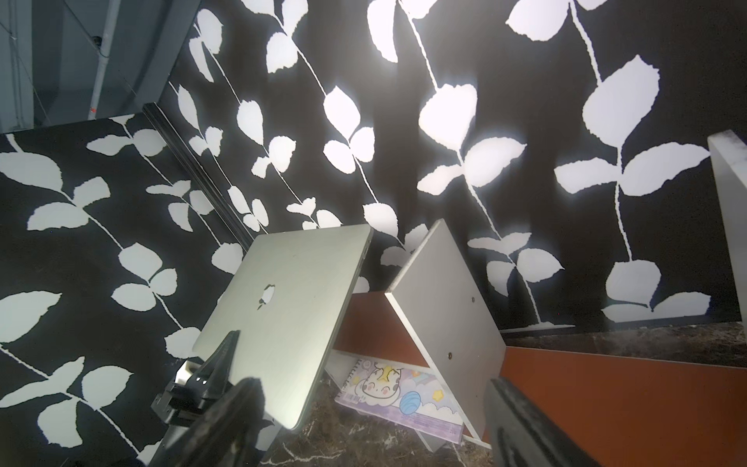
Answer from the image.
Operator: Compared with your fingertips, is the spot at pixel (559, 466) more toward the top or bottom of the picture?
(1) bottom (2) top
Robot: 1
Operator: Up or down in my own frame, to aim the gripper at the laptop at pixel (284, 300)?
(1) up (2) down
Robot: 2
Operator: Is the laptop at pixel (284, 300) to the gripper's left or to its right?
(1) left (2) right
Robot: 1
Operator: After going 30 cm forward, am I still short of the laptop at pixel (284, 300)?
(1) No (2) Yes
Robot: 1
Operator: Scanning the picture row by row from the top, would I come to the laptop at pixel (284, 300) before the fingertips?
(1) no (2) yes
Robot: 2
